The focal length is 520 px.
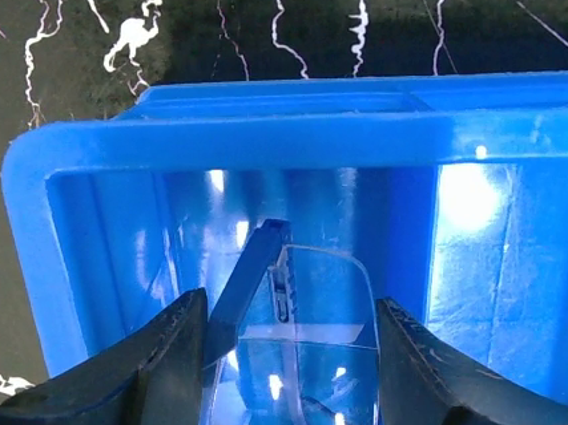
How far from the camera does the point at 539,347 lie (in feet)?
0.682

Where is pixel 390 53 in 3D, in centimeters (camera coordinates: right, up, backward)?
(3.5, 5.3, -17.3)

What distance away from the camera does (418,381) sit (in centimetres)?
8.7

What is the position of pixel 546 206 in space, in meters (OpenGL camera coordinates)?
(0.096, 0.002, -0.187)

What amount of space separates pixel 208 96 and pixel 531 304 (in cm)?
14.8

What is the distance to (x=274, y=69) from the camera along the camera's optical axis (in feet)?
0.578

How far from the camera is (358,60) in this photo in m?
0.175

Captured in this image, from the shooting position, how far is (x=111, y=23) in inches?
6.78

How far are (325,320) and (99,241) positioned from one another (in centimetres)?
10.7

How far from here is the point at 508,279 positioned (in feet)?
0.650

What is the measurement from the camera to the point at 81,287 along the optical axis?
11.8 centimetres

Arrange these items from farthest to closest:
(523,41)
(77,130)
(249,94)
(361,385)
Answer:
(361,385) → (523,41) → (249,94) → (77,130)

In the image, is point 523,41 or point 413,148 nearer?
point 413,148

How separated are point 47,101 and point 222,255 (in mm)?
81

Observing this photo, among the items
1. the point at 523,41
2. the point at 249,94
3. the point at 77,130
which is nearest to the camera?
the point at 77,130

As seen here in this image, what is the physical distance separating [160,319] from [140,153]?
0.040m

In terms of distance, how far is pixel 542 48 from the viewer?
172 mm

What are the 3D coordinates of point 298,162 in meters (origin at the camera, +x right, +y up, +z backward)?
(0.003, 0.009, -0.099)

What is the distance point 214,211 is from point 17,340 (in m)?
0.105

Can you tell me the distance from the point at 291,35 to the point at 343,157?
8.8 centimetres

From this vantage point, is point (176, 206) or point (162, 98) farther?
point (176, 206)

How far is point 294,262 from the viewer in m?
0.199

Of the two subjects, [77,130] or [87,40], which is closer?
[77,130]
